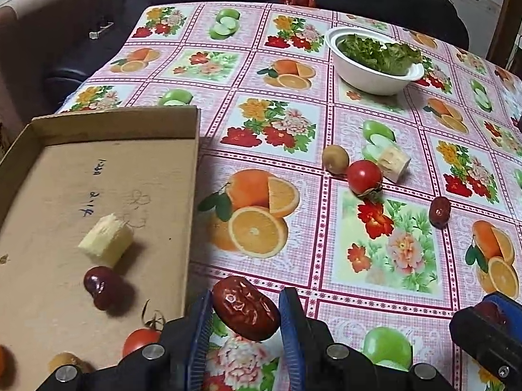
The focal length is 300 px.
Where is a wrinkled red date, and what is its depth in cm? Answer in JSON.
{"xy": [249, 313], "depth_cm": 11.1}
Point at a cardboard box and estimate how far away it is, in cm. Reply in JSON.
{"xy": [69, 170], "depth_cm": 25.9}
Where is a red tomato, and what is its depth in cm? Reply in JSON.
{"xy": [363, 175], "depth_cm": 23.5}
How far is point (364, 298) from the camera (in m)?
0.196
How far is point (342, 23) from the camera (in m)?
0.422
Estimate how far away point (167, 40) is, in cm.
42.8
